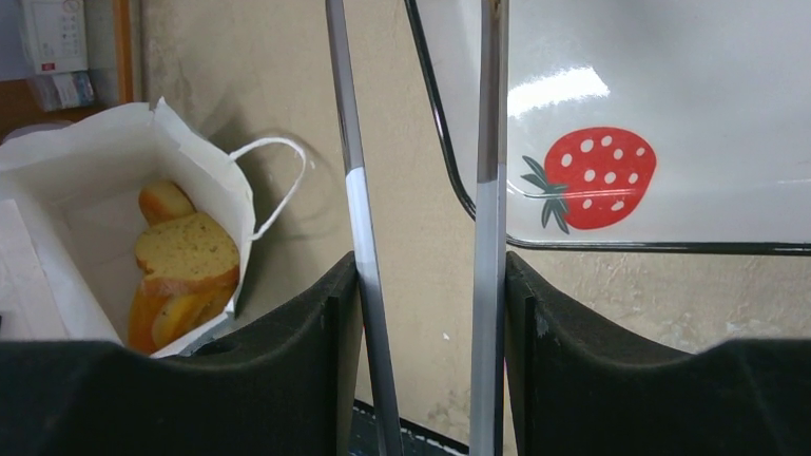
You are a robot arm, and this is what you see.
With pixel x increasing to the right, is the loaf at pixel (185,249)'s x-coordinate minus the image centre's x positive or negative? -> negative
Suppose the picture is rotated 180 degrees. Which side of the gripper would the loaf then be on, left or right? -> right
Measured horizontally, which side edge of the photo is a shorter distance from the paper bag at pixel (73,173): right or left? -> left
